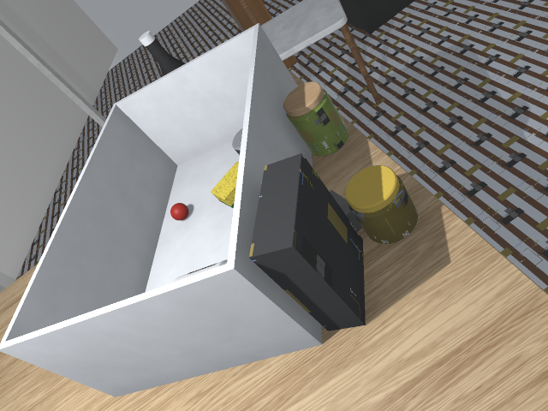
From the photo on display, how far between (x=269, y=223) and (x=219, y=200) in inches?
18.28

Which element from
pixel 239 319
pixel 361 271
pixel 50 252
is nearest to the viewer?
pixel 239 319

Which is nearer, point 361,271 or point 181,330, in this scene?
point 181,330

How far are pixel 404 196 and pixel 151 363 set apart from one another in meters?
0.45

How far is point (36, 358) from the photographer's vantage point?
2.149ft

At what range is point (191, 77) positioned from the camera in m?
0.97

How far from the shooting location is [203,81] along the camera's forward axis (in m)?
0.98

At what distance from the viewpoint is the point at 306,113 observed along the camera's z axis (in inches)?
31.16

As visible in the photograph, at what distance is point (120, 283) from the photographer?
2.810 ft

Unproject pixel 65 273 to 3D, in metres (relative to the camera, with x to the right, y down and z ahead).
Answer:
(-0.352, 0.115, 0.761)

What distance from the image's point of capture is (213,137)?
1.09m

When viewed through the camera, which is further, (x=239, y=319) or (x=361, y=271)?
(x=361, y=271)

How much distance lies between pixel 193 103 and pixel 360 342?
0.68 meters

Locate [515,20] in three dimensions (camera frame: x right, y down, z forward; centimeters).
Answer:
(110.0, -84.4, 190.8)

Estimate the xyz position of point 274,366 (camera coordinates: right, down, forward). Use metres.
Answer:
(0.001, 0.236, 0.638)

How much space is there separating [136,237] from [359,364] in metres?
0.56

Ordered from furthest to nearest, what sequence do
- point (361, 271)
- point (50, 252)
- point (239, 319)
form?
point (50, 252) → point (361, 271) → point (239, 319)

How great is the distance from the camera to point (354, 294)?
0.59 m

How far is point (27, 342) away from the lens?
2.021 feet

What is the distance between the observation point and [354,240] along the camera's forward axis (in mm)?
655

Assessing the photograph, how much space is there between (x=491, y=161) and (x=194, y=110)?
108.7cm

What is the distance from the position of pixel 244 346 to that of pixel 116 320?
175mm
